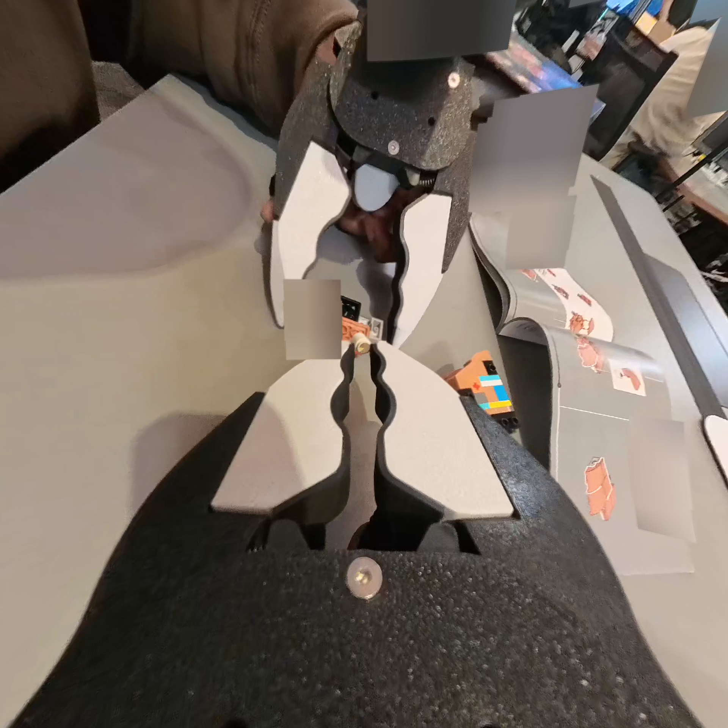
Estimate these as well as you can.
* **depth of the surface at (554, 52):** 2.828 m
* **the surface at (655, 99) range from camera:** 1.557 m
* **sensor-to-open instruction booklet at (590, 354) distance:** 0.216 m
* **camera range to the surface at (542, 43):** 2.839 m
